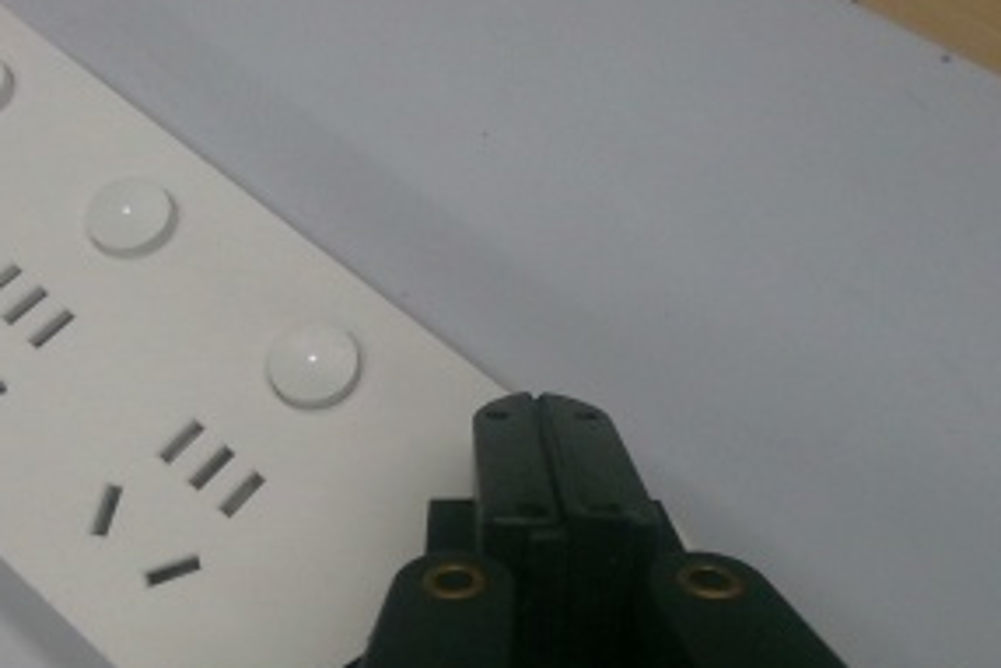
> Determine the physical width of the round button at x=313, y=365.
Approximately 0.6 in.
> Please tell me the depth of the round button at x=313, y=365 as seen from the camera.
Approximately 4.7 in.
